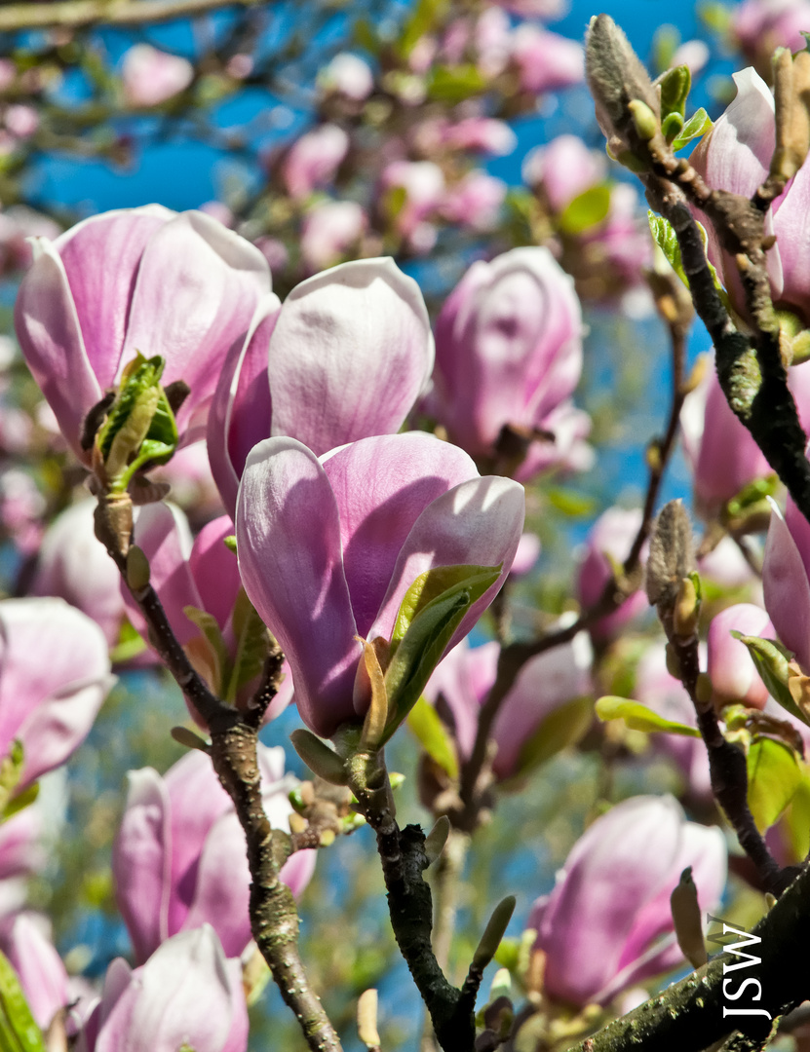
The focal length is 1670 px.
Operator: Give an estimate of the overall length of the shadowed petal at (299,575). Answer in centimeters.
Robot: 7.6
Operator: How wide does the blossom facing camera at (361,550) measure (centimeters)?
Robot: 7.0
Operator: Tell me the distance between the blossom facing camera at (361,550) and the unopened magnolia bud at (618,87). Answer in centimeters.
Robot: 13.5
Operator: is the green leaf at (247,646) thinner than 2.9 cm across
Robot: Yep
Operator: Before I go further, how long is the unopened magnolia bud at (618,87) (centimeters)?
Robot: 3.8
Operator: How far should the jaws open to grab the unopened magnolia bud at (618,87) (centimeters)?
Robot: 1.5
Operator: As seen in the photo, which lies farther from the camera: the shadowed petal at (299,575) or the green leaf at (247,646)?
Robot: green leaf
